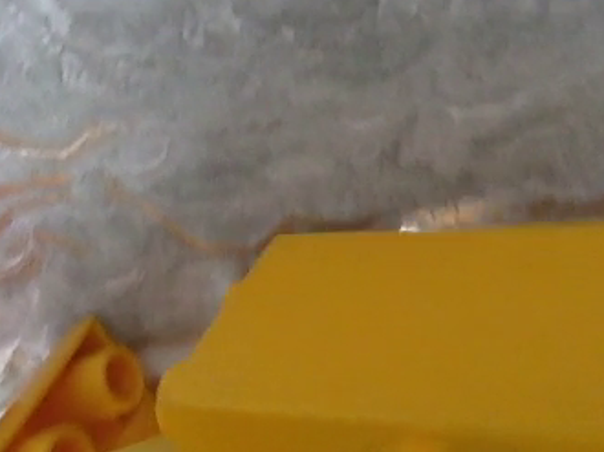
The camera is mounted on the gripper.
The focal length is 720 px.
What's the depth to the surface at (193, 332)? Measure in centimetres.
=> 10.8 cm
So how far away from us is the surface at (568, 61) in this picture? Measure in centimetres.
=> 7.7 cm
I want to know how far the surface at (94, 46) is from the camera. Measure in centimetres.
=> 8.8 cm
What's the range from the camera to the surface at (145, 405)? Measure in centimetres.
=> 11.5 cm
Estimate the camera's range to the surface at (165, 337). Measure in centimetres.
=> 11.0 cm
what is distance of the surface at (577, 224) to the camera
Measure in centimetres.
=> 8.6 cm
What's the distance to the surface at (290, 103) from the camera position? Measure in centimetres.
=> 8.6 cm
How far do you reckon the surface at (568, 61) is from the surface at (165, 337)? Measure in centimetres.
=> 6.9 cm
